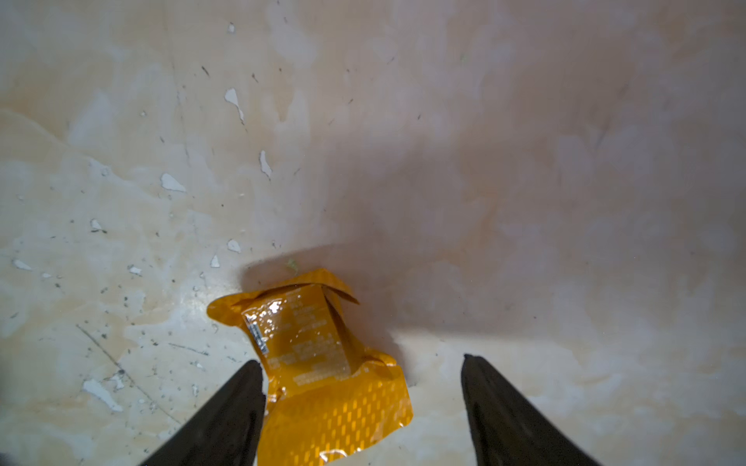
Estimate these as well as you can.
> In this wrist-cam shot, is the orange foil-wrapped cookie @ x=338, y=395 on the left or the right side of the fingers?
Left, that's it.
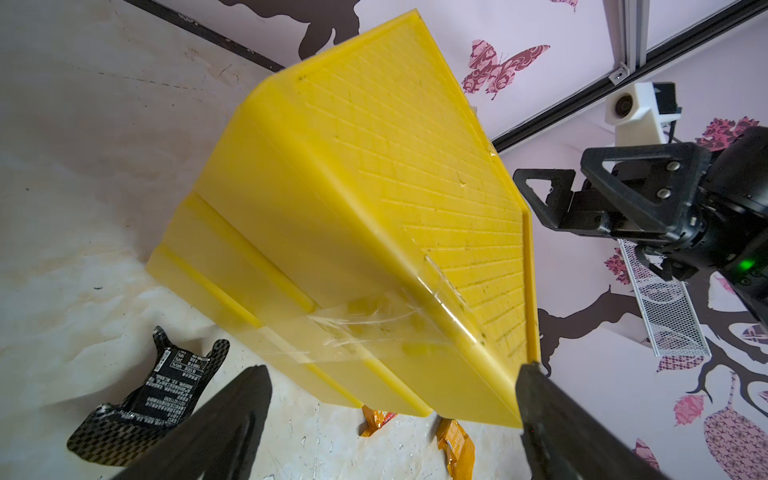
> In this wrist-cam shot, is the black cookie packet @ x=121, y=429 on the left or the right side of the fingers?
Left, that's it.
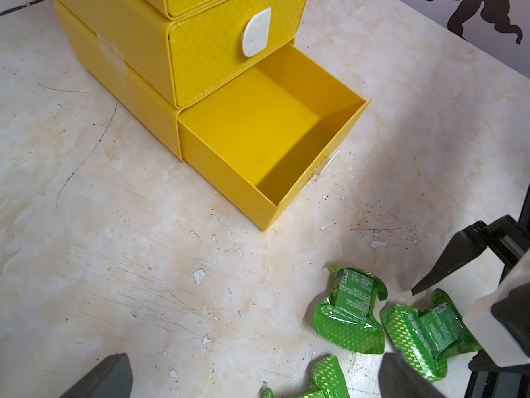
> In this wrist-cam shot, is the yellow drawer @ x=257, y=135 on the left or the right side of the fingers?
Right, that's it.
